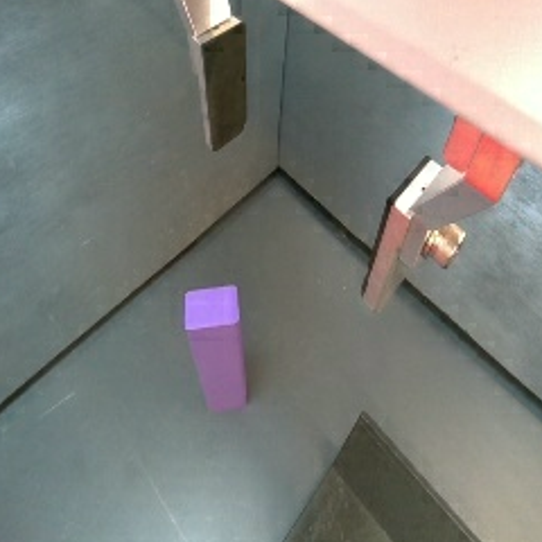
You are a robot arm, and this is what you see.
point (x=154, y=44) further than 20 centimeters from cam yes
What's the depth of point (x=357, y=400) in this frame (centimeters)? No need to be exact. around 29 centimeters
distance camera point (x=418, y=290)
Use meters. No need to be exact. around 0.34 meters
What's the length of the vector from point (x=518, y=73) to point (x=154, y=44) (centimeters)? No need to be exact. around 34 centimeters
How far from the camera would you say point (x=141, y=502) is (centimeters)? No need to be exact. around 26 centimeters
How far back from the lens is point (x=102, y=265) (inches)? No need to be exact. around 12 inches
